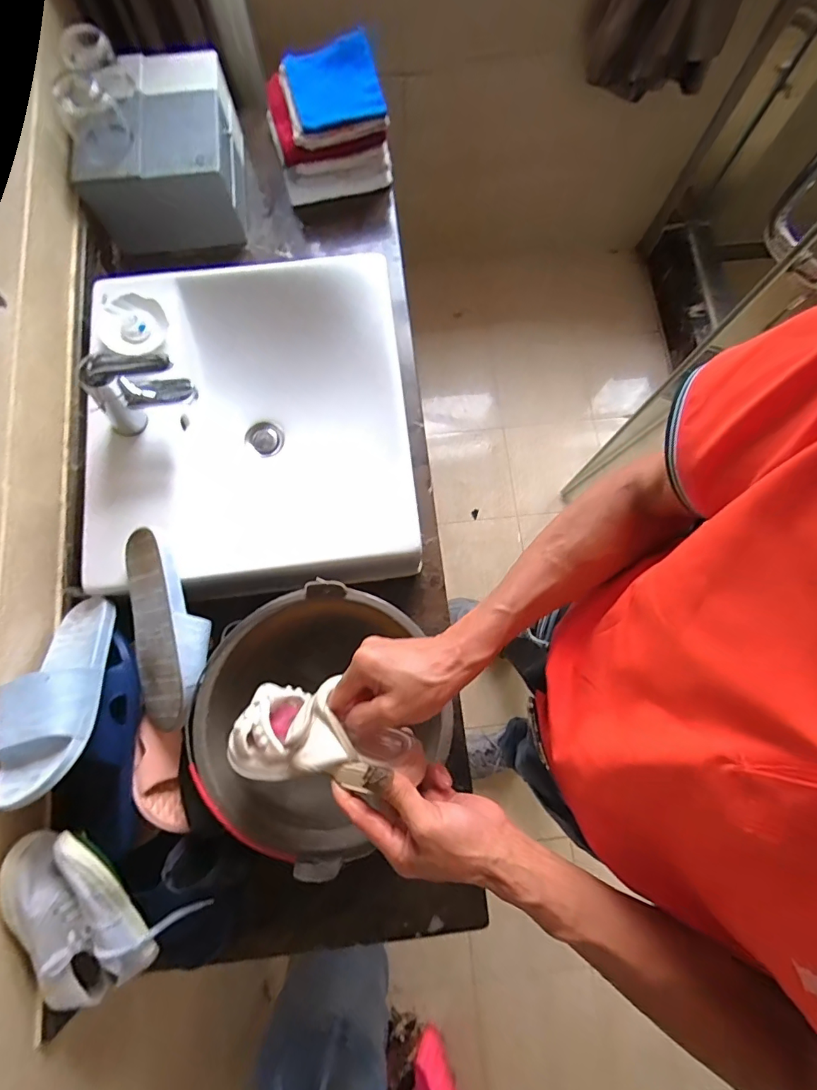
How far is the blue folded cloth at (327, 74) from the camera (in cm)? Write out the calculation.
Edges: (292, 103), (378, 72)
Physical size across the line of sight: about 15.5 cm
Size in the image = sqrt((378 - 292)^2 + (103 - 72)^2) = 91 px
Focal length: about 470 px
Depth = focal length * physical size / size in the image = 470 * 15.5 / 91 = 80.1 cm
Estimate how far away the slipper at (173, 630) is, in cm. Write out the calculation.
Edges: (147, 528), (171, 731)
Physical size across the line of sight: about 25.2 cm
Size in the image = sqrt((171 - 147)^2 + (731 - 528)^2) = 204 px
Depth = focal length * physical size / size in the image = 470 * 25.2 / 204 = 58.1 cm
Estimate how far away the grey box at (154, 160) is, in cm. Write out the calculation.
Edges: (155, 55), (155, 255)
Physical size across the line of sight: about 35.5 cm
Size in the image = 255 - 55 = 200 px
Depth = focal length * physical size / size in the image = 470 * 35.5 / 200 = 83.4 cm
